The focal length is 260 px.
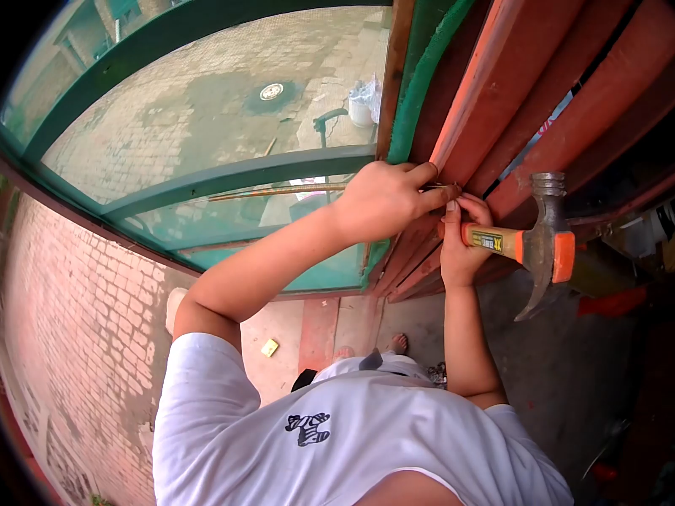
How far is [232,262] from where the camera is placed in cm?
28.1

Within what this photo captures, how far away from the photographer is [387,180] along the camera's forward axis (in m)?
0.246

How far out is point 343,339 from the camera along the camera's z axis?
4.801ft

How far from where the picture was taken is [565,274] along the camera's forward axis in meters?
0.111

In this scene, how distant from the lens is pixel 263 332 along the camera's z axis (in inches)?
59.27

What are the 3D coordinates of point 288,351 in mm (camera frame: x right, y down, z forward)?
(-307, 584, 1456)

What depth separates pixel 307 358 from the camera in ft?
4.591

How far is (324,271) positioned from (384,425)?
0.806 metres

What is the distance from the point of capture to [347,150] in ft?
0.958

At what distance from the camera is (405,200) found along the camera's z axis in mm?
240

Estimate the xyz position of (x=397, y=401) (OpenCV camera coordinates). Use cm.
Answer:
(5.8, 15.3, 23.0)

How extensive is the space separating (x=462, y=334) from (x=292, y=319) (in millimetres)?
1307

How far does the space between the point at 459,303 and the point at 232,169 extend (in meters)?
0.346

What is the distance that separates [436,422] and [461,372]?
14.6 centimetres

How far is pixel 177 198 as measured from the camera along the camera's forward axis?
0.317 metres

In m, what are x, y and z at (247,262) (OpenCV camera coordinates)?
(-0.101, 0.010, 0.276)
